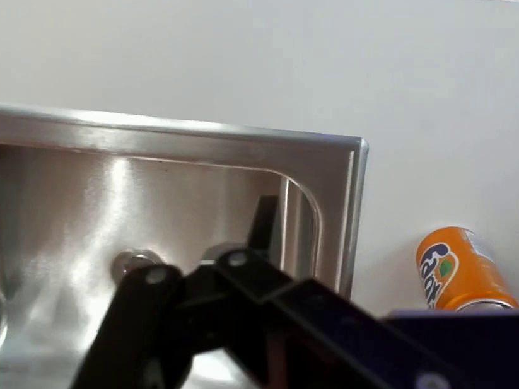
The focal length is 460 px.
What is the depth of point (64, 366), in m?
0.550
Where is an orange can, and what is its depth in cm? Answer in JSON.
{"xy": [463, 281], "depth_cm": 31.0}
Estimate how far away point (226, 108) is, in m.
0.373
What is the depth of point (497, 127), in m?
0.364
